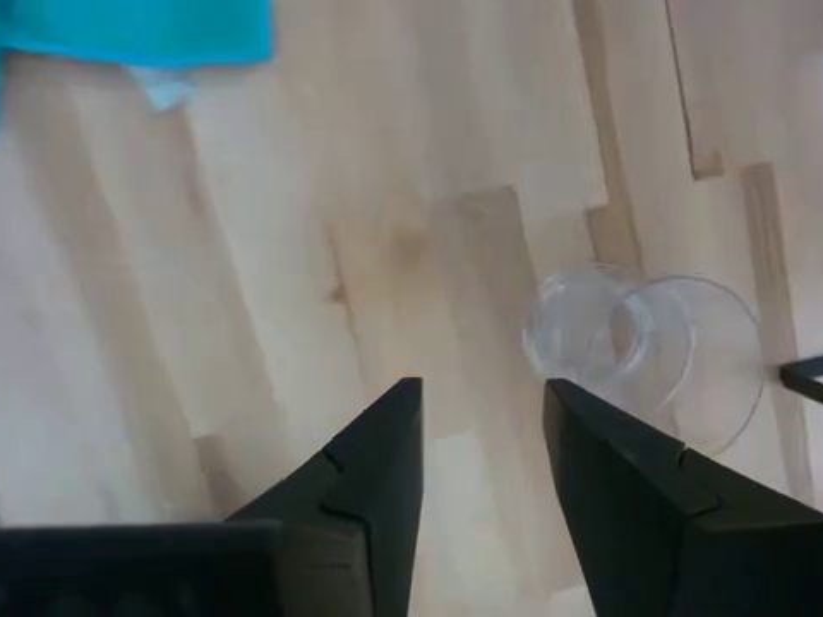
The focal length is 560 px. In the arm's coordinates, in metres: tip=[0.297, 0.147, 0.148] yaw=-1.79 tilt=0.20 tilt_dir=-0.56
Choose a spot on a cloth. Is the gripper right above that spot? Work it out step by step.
Cloth: pixel (144, 33)
Where the gripper would land: (445, 287)
Error right in the image ≈ -0.124 m
Error up in the image ≈ 0.108 m
Image right, in the arm's axes = (cos(yaw), sin(yaw)) = (cos(-1.79), sin(-1.79)) = (-0.217, -0.976)
Image up, in the arm's axes = (-sin(yaw), cos(yaw)) = (0.976, -0.217)
Move = error right × image right + error up × image up = -0.124 × (-0.217, -0.976) + 0.108 × (0.976, -0.217) = (0.132, 0.098) m
New position = tip + move = (0.297, 0.147) + (0.132, 0.098) = (0.429, 0.245) m
Distance to move = √(0.132² + 0.098²) = 0.164 m
Lined up (within 0.02 m)? 0.164 ≥ 0.02, so no
